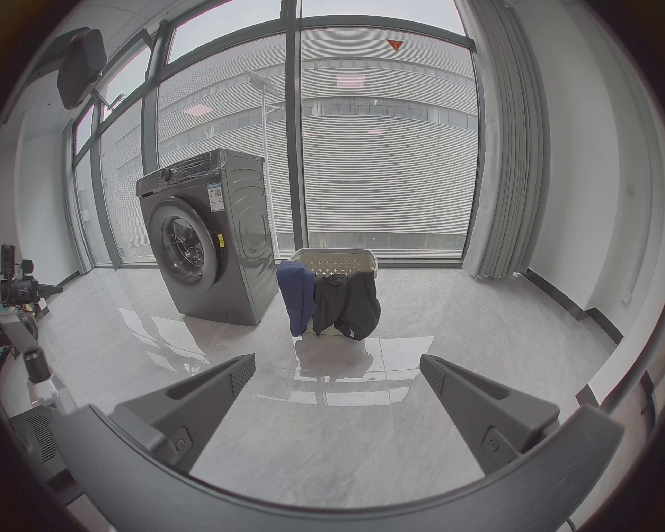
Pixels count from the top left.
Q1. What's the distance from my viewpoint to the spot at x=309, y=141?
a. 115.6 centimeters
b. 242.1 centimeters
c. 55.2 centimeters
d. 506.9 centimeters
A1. a. 115.6 centimeters

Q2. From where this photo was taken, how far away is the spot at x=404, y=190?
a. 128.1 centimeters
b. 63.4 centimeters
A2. a. 128.1 centimeters

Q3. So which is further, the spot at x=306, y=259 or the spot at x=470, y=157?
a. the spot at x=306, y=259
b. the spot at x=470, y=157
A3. b. the spot at x=470, y=157

